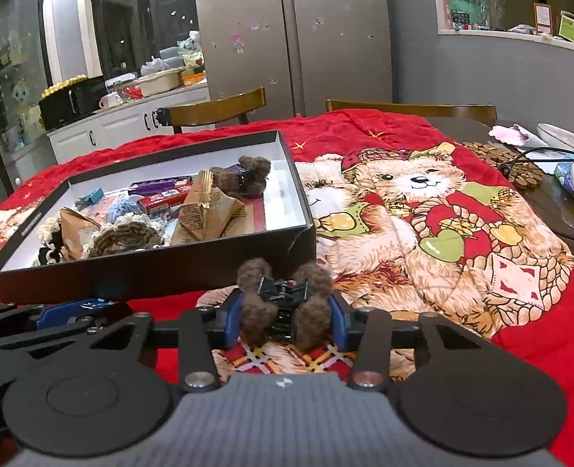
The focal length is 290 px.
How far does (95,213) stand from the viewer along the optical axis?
0.29 metres

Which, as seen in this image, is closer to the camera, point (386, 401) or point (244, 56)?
point (386, 401)

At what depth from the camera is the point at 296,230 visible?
6.65 inches

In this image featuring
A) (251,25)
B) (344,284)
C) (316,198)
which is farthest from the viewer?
(251,25)

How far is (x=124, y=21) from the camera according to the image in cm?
154.1

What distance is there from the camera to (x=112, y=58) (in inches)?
66.79

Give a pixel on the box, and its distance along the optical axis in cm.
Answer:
(145, 267), 16.8 cm

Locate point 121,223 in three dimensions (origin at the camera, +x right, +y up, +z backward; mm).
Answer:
(-139, 7, -216)

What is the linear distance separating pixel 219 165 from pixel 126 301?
215mm

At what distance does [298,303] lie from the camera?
0.430 feet

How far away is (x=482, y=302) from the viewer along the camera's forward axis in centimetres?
14.8

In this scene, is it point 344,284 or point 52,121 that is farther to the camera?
point 52,121

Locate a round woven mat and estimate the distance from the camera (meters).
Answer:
[521, 170], 0.305 meters

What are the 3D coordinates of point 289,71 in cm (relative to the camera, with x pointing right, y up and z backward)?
(1.5, 76.3, -121.5)

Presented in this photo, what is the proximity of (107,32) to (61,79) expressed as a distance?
21.77 inches

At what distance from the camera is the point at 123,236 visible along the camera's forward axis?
8.59 inches

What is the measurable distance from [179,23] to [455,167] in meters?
2.21

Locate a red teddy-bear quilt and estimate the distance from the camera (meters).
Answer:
[424,213], 0.235 meters

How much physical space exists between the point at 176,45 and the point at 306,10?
3.869ft

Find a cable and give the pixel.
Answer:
(546,149)

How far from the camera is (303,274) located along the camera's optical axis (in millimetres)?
141
